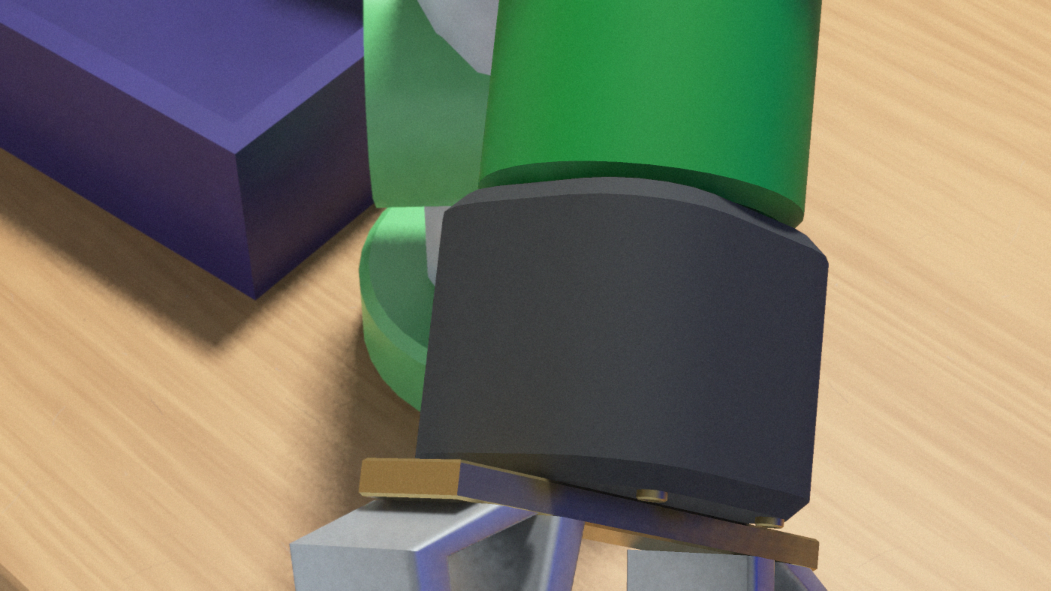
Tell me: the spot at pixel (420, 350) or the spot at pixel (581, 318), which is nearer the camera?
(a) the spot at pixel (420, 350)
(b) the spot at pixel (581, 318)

(b) the spot at pixel (581, 318)

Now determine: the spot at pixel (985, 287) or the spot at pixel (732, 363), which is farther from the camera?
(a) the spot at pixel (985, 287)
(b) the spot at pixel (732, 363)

(a) the spot at pixel (985, 287)

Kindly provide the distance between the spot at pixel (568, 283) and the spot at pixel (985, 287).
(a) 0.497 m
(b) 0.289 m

(a) 0.497 m

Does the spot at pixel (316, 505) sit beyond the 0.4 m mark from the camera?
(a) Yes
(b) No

(a) Yes

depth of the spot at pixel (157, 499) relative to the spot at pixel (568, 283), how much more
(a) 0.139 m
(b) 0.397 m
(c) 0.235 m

(b) 0.397 m

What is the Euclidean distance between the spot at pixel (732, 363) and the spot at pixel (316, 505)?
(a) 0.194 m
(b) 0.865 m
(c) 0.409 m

(c) 0.409 m

